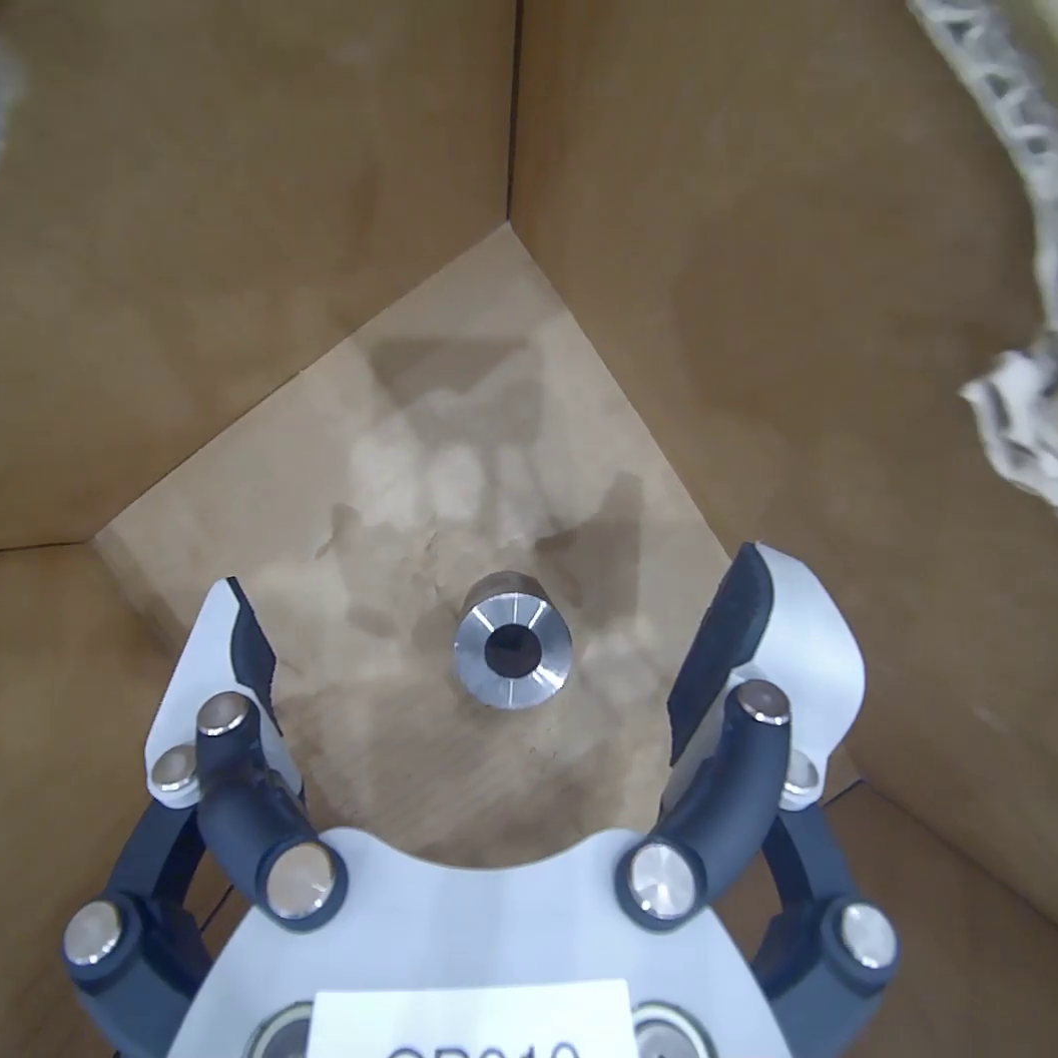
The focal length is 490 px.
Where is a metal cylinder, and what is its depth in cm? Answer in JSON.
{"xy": [512, 648], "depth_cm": 16.1}
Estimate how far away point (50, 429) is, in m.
0.12
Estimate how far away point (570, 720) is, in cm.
20.8
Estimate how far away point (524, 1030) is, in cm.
4.6
